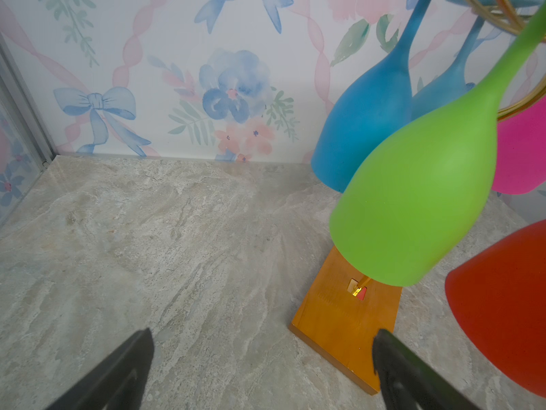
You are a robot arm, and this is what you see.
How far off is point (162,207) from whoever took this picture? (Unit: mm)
417 mm.
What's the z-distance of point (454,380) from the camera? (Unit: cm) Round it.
31 cm.
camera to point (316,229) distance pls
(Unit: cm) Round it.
46 cm.
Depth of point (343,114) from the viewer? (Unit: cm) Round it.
22 cm.
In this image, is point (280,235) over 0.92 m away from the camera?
No.
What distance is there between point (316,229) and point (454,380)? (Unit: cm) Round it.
27 cm.
